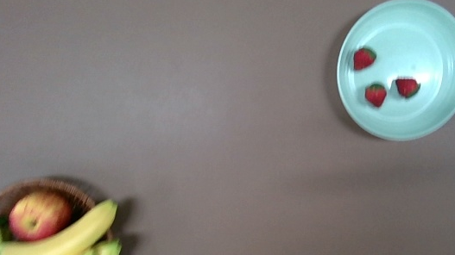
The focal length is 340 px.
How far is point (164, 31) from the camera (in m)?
0.496
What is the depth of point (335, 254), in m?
0.563
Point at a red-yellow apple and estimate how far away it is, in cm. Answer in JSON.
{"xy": [39, 215], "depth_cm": 47.8}
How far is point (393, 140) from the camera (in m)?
0.530
